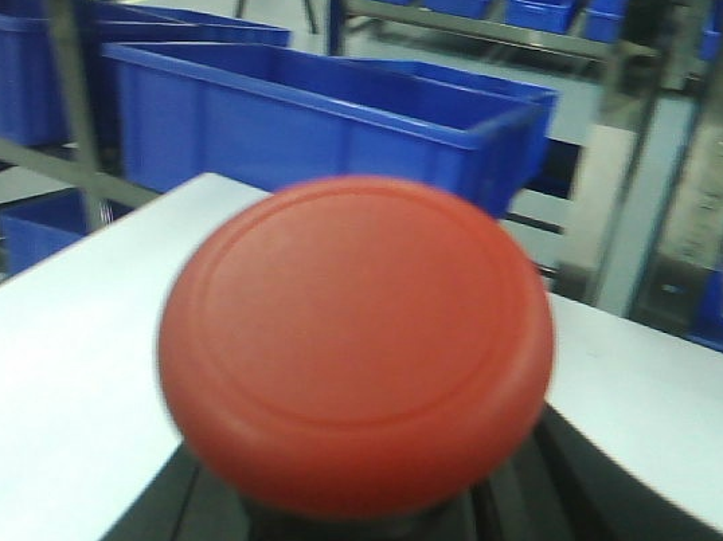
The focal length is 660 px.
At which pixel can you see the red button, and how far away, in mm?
(355, 342), 74 mm

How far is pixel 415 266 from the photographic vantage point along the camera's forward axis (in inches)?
3.14

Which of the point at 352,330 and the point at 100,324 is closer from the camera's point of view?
the point at 352,330

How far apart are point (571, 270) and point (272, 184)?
0.345 meters

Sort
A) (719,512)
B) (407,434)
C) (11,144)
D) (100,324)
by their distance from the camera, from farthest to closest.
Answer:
(11,144)
(100,324)
(719,512)
(407,434)

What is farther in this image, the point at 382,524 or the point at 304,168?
the point at 304,168

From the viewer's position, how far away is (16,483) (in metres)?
0.412

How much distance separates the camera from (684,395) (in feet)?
1.728

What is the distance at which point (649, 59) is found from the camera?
1.744 ft

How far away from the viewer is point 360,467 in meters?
0.065

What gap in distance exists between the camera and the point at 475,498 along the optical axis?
0.092 m

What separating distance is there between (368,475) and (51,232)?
1.333 m

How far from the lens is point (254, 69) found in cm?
105.3

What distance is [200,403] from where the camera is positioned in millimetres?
70

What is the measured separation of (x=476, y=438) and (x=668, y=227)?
61.5cm

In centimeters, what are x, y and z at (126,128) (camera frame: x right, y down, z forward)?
(-29.4, -17.9, 83.9)

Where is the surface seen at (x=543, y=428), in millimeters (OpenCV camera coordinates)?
(26, 23, 96)
